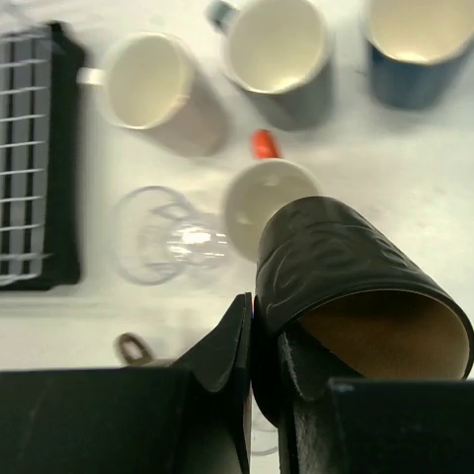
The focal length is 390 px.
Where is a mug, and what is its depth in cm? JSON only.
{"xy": [278, 49], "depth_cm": 30.4}
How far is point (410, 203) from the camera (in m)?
0.352
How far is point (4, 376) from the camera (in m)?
0.034
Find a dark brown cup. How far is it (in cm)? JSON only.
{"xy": [331, 276], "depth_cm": 10.4}
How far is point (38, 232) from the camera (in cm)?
38.7
